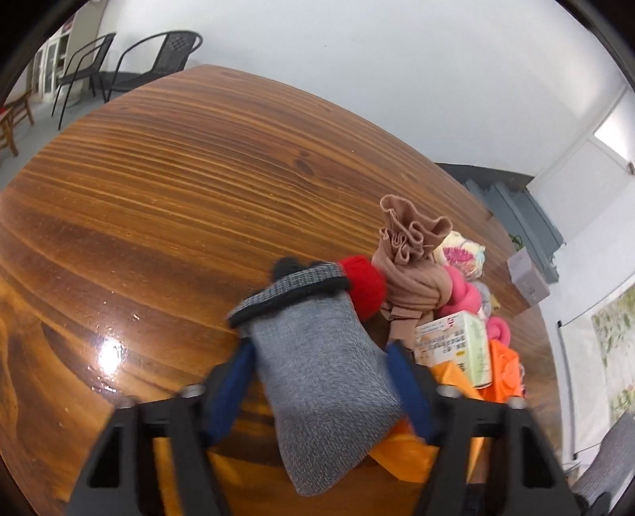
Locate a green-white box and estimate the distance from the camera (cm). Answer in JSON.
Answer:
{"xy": [457, 349], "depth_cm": 12.7}

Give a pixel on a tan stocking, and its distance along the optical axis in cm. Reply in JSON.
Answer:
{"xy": [413, 270], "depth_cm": 15.6}

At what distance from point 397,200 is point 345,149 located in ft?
0.72

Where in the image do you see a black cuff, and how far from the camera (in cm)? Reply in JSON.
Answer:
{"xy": [291, 293], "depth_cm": 10.4}

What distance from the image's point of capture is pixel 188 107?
0.730ft

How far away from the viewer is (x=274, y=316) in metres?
0.11

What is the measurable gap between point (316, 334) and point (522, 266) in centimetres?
49.6

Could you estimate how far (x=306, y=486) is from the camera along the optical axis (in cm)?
8.1

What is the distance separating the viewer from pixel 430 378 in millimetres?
82

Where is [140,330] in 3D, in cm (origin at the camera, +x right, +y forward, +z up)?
(-9.6, 10.2, -2.7)

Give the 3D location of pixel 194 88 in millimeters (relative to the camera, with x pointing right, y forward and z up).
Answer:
(-200, 257, 300)

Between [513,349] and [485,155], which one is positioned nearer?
[513,349]

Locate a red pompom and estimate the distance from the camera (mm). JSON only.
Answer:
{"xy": [365, 290], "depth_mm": 138}

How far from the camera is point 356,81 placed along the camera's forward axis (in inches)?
46.79

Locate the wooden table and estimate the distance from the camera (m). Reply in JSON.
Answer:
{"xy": [167, 191], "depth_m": 0.152}

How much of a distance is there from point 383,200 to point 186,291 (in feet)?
0.45

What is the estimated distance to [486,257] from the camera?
1.220ft

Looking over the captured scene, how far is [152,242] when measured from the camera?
0.422ft

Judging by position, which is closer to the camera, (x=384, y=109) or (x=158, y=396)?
(x=158, y=396)

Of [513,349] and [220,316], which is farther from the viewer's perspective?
[513,349]

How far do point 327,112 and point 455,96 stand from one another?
144.6 centimetres

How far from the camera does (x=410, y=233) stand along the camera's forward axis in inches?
5.63
